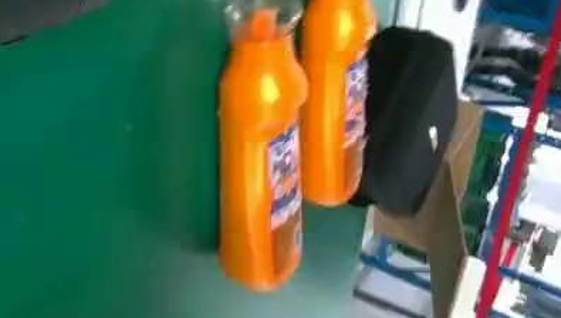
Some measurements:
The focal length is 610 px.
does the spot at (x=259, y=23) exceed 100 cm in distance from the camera No
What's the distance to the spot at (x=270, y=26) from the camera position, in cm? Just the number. 49.6
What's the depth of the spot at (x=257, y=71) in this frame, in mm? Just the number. 499
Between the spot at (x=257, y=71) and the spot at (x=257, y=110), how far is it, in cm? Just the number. 3.2
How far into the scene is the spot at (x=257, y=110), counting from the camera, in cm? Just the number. 50.6
